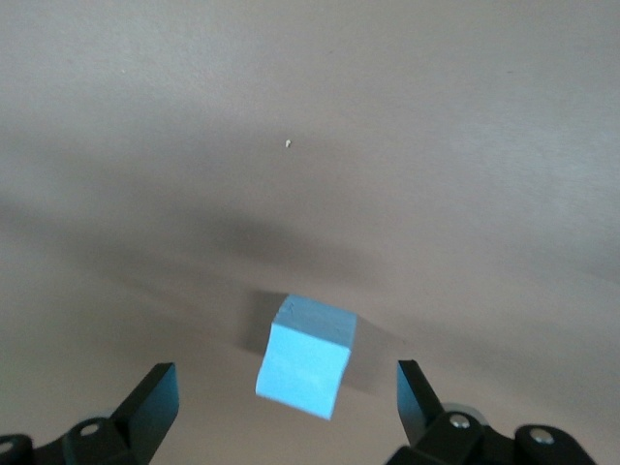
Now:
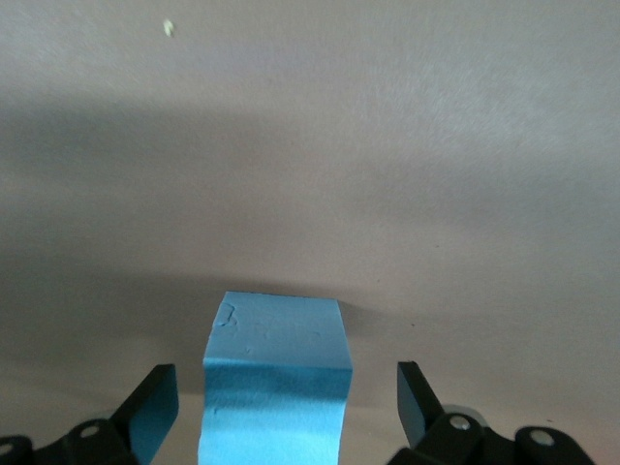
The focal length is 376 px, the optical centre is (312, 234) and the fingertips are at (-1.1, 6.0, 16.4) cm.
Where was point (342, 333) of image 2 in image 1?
[352, 332]
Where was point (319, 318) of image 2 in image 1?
[341, 321]
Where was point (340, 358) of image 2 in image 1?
[346, 343]
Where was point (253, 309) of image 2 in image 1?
[303, 307]
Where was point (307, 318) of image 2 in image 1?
[334, 318]
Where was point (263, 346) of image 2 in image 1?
[304, 326]
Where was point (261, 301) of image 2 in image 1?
[309, 304]
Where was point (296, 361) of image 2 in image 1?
[321, 337]
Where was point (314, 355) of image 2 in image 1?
[331, 337]
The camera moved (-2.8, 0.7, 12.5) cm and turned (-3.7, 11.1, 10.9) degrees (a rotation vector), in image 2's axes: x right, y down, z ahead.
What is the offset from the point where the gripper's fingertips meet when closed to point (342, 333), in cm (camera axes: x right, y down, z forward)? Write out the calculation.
In image 1: (352, 332)
Lens distortion: small
Corrected for the turn = (352, 332) rotated by (3.7, -11.1, -10.9) degrees = (294, 304)
Parallax in x = 294 - 342 = -48 px
Pixels from centre = 294 - 312 = -18 px
Depth = (focal length * move right - pixels from centre * move ahead) / parallax = (376 * (-2.8) - (-18) * 12.5) / (-48) = (-1052.8 - (-225)) / (-48) = -827.8 / (-48) = 17.2 cm
Right of the camera = (x - centre x) * depth / focal length = (342 - 312) * 17.2 / 376 = 1.4 cm
Down from the camera = (y - centre y) * depth / focal length = (333 - 234) * 17.2 / 376 = 4.5 cm
From the fingertips = (right, down, depth) - fingertips = (1.4, 4.5, 17.2) - (-1.1, 6.0, 16.4) = (2.5, -1.5, 0.8) cm
Between the fingers? maybe
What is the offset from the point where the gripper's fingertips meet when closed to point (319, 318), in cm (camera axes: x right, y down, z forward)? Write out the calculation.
In image 1: (341, 321)
Lens distortion: small
Corrected for the turn = (341, 321) rotated by (3.7, -11.1, -10.9) degrees = (282, 296)
Parallax in x = 282 - 319 = -37 px
Pixels from centre = 282 - 312 = -30 px
Depth = (focal length * move right - pixels from centre * move ahead) / parallax = (376 * (-2.8) - (-30) * 12.5) / (-37) = (-1052.8 - (-375)) / (-37) = -677.8 / (-37) = 18.3 cm
Right of the camera = (x - centre x) * depth / focal length = (319 - 312) * 18.3 / 376 = 0.3 cm
Down from the camera = (y - centre y) * depth / focal length = (318 - 234) * 18.3 / 376 = 4.1 cm
From the fingertips = (right, down, depth) - fingertips = (0.3, 4.1, 18.3) - (-1.1, 6.0, 16.4) = (1.4, -1.9, 1.9) cm
Between the fingers? no
